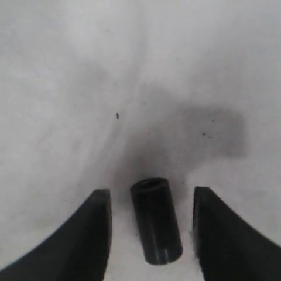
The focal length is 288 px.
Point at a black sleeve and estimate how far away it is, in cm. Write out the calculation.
Location: (155, 222)
Edges: (138, 225), (175, 217)
Size in the image = √((175 - 138)² + (225 - 217)²) = 38 px
True size ≈ 1.7 cm
Depth = focal length · true size / size in the image = 288 · 1.7 / 38 = 12.9 cm
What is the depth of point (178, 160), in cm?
13.8
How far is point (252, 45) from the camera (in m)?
0.139
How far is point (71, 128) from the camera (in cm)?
12.7
